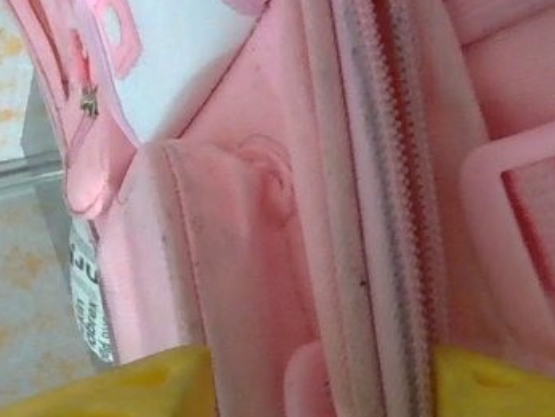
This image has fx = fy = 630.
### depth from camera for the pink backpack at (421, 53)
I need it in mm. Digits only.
94

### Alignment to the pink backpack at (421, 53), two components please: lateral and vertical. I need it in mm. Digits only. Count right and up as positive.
[15, 43]

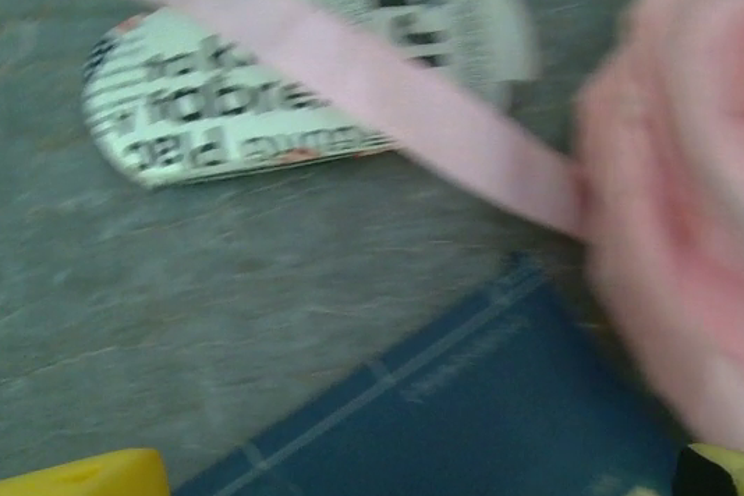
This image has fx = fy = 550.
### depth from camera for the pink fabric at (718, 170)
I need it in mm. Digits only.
149

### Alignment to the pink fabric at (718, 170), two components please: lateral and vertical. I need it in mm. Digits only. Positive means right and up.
[83, 32]

